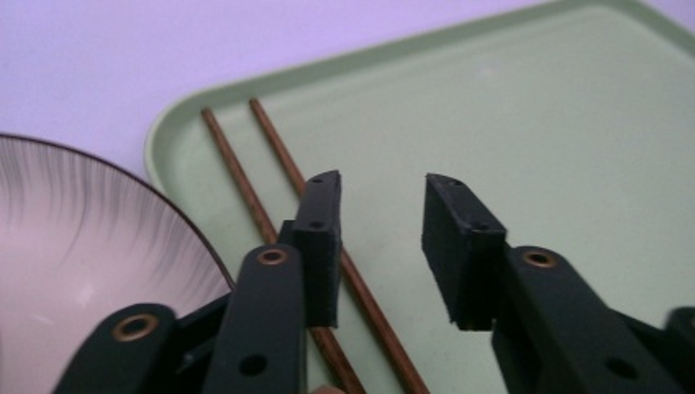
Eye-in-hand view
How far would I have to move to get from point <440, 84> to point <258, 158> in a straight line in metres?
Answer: 0.109 meters.
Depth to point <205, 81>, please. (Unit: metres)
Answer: 0.165 meters.
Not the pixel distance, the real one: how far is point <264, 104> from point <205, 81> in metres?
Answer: 0.030 meters.
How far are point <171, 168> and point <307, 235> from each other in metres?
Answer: 0.091 meters.
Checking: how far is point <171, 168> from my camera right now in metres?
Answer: 0.139 meters.
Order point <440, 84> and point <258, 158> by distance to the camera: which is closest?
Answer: Point <258, 158>.
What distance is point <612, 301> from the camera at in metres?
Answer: 0.144 meters.
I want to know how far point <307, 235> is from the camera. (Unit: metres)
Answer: 0.075 meters.
